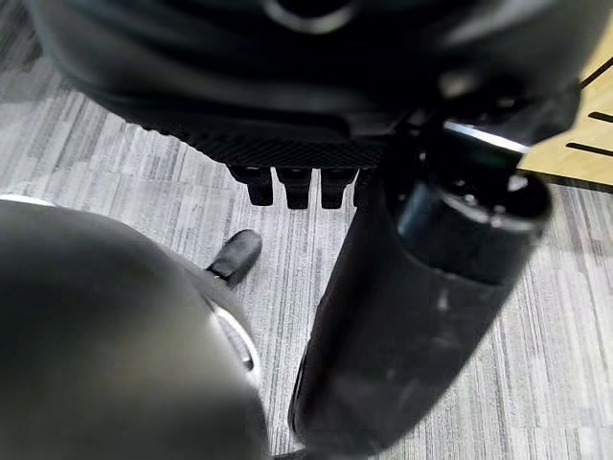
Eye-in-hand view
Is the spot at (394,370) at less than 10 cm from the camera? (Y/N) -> Y
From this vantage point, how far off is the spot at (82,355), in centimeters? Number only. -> 11.6
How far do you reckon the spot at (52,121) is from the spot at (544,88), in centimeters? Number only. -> 91.5
